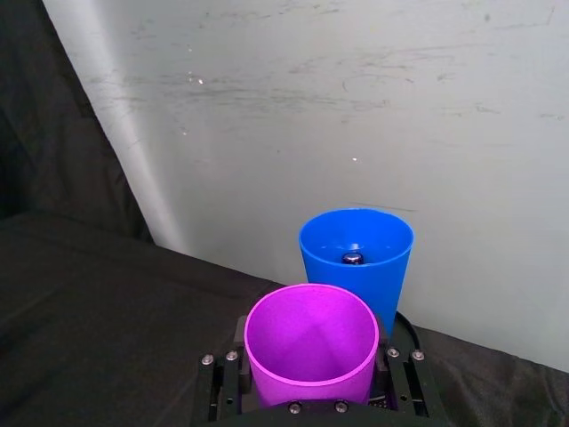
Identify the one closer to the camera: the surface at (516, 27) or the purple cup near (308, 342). The purple cup near (308, 342).
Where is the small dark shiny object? Inside the blue cup
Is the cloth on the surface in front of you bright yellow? No, the cloth is black.
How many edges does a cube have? Twelve
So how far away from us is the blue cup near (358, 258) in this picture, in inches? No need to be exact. About 9 inches.
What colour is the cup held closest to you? Purple, or magenta
